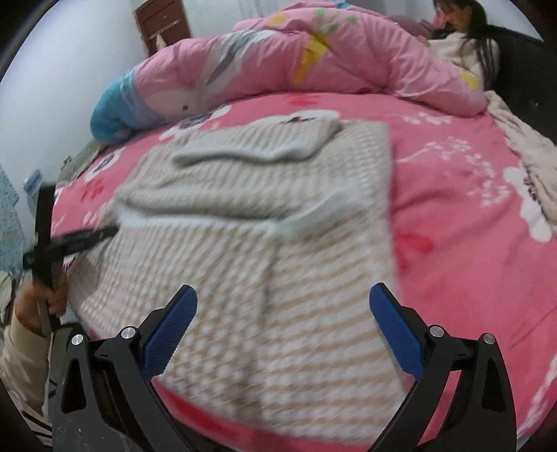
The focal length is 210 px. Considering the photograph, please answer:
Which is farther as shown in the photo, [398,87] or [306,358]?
[398,87]

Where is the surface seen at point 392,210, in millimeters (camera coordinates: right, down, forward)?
(113, -19, 204)

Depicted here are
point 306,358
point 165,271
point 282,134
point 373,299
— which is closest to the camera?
point 373,299

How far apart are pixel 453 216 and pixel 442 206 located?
19 millimetres

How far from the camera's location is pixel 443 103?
0.35 metres

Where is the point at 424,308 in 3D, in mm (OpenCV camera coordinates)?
(112, 64, 136)

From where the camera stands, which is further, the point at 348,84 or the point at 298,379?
the point at 348,84

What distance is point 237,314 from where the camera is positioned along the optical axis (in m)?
0.15

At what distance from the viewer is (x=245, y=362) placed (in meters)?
0.12

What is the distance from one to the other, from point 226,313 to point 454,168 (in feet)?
1.09

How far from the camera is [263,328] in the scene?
14.0 centimetres

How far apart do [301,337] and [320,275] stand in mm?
48

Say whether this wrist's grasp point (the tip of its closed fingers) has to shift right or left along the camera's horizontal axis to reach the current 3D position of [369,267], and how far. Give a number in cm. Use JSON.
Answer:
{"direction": "right", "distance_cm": 5.8}

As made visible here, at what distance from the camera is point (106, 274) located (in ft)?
0.66

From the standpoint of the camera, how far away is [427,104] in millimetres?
387

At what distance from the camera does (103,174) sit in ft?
1.58

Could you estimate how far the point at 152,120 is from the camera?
24.48 inches

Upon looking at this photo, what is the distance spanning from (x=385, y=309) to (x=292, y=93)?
620 mm

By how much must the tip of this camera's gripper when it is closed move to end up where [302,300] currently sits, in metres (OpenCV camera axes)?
(0.013, 0.016, 0.022)

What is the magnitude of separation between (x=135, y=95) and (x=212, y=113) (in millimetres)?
312

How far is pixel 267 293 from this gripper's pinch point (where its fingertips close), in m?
0.03

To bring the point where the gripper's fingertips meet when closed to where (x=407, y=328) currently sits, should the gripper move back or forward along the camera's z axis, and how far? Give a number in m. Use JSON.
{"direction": "back", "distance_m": 0.062}

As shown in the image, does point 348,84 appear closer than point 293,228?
No

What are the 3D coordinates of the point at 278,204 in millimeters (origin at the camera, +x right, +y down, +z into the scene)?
(-4, -21, 185)

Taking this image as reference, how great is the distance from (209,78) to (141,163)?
0.42 m

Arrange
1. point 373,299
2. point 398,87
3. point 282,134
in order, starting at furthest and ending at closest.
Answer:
point 398,87, point 282,134, point 373,299

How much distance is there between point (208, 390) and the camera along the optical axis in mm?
112
